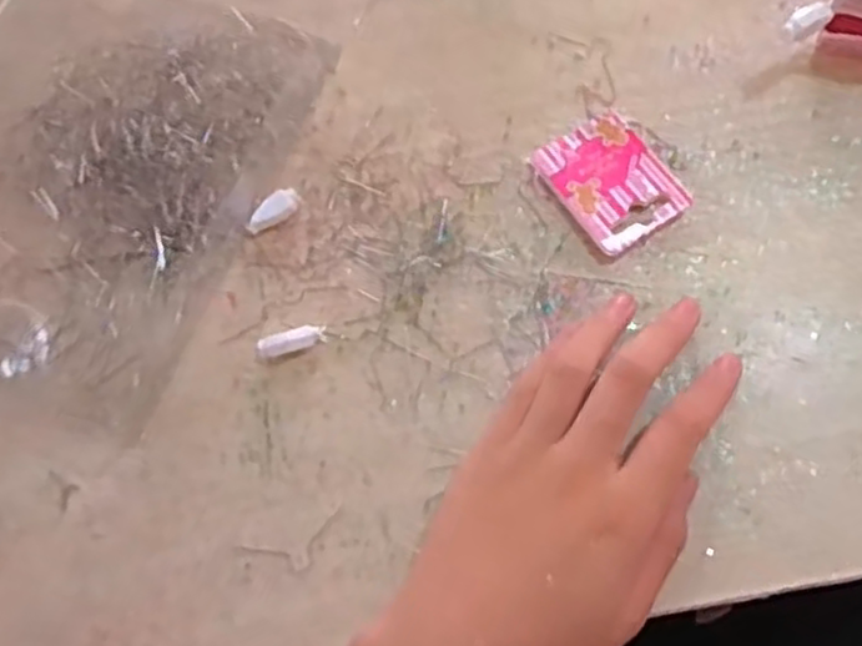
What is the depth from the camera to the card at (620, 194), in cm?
36.9
